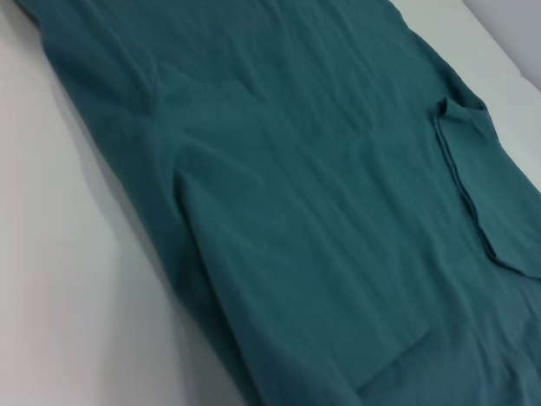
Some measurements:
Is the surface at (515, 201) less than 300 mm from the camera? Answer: Nope
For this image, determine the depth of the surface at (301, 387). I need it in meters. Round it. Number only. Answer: 0.21
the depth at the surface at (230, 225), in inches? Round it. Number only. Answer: 10
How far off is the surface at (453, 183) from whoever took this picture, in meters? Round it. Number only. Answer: 0.44
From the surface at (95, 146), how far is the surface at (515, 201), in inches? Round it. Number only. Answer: 15
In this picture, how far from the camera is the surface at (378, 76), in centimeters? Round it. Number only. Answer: 49
